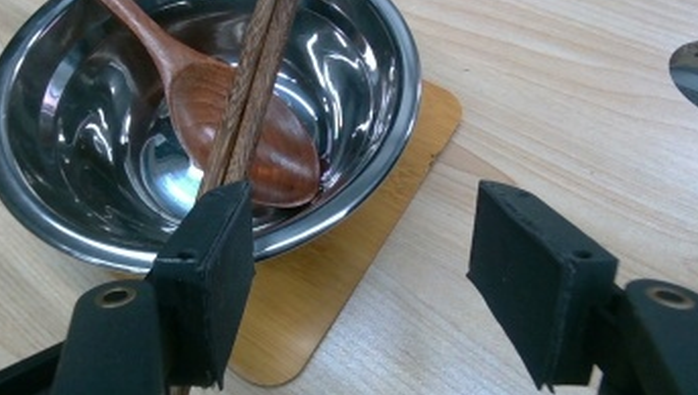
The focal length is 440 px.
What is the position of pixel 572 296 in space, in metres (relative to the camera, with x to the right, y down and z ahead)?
(0.035, 0.016, 0.072)

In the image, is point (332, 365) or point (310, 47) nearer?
point (332, 365)

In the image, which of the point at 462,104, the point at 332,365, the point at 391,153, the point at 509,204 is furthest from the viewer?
the point at 462,104

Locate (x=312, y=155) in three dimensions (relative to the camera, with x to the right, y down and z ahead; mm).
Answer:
(-14, -16, 164)

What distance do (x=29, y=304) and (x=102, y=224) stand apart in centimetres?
6.0

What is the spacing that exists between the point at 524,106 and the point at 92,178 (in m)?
0.17

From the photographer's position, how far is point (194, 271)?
0.219 feet

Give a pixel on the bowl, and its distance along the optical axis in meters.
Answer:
[49,208], 0.113 meters

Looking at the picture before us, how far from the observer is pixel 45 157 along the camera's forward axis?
129 millimetres

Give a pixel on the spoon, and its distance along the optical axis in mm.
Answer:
[283, 161], 158 mm

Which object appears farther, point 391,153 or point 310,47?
point 310,47

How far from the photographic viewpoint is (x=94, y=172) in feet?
0.48

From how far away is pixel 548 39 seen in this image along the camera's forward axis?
0.22 metres

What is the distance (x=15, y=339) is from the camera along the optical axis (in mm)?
145

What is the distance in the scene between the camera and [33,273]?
15.5 centimetres

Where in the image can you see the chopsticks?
(253, 74)

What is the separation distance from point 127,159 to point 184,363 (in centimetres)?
11.5

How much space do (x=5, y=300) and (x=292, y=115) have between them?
12.2 cm

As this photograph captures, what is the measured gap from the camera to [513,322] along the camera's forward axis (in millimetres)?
87

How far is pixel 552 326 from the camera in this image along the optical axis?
0.247 ft
